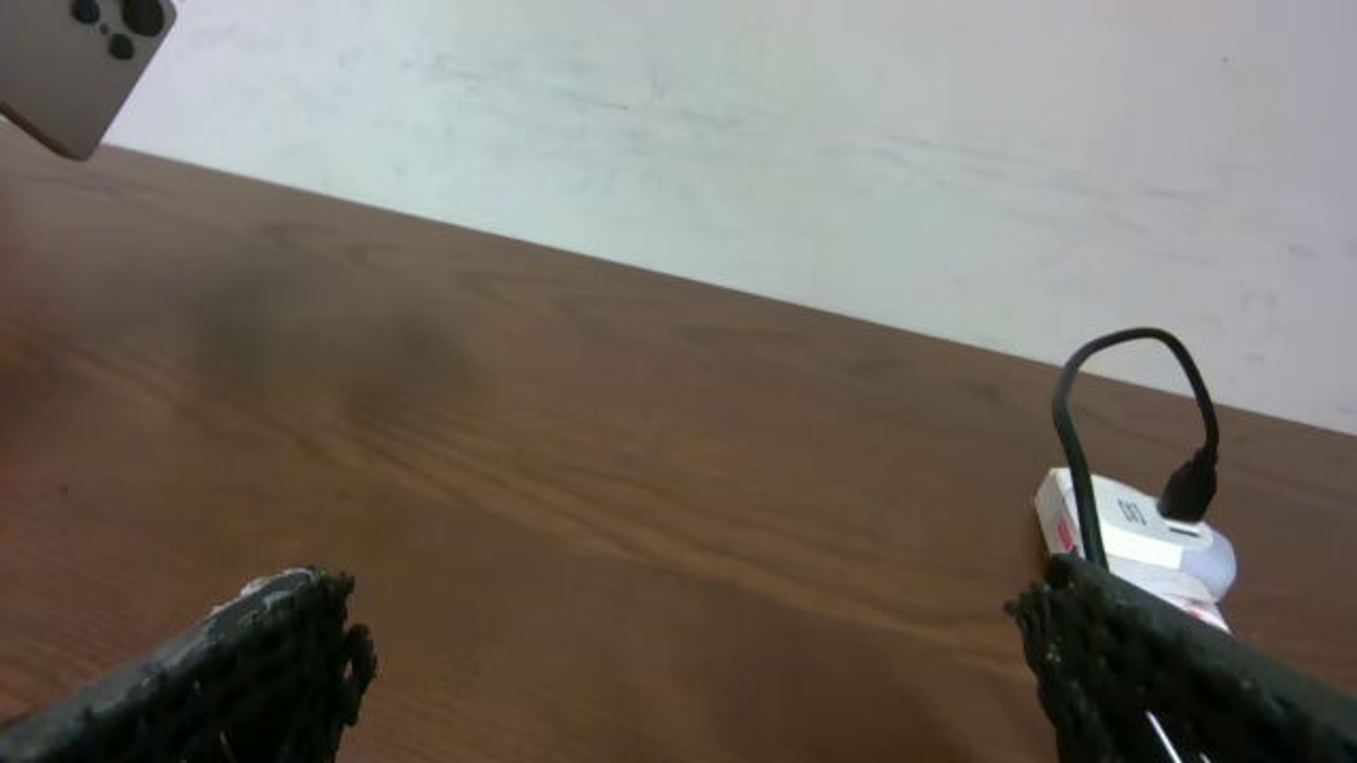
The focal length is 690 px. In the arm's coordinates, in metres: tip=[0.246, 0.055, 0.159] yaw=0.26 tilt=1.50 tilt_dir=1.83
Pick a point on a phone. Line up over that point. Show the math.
Phone: at (77, 62)
Spot straight below the gripper: below the image
Offset right in the image ≈ -0.226 m
Offset up in the image ≈ 0.206 m
Image right, in the arm's axes = (cos(yaw), sin(yaw)) = (cos(0.26), sin(0.26)) = (0.966, 0.257)
Image up, in the arm's axes = (-sin(yaw), cos(yaw)) = (-0.257, 0.966)
Move = offset right × image right + offset up × image up = -0.226 × (0.966, 0.257) + 0.206 × (-0.257, 0.966) = (-0.271, 0.141) m
Goal = tip + move = (0.246, 0.055) + (-0.271, 0.141) = (-0.025, 0.196) m
Distance to move = √((-0.271)² + 0.141²) = 0.305 m
Lined up before the move (within 0.02 m)? 0.305 ≥ 0.02, so no
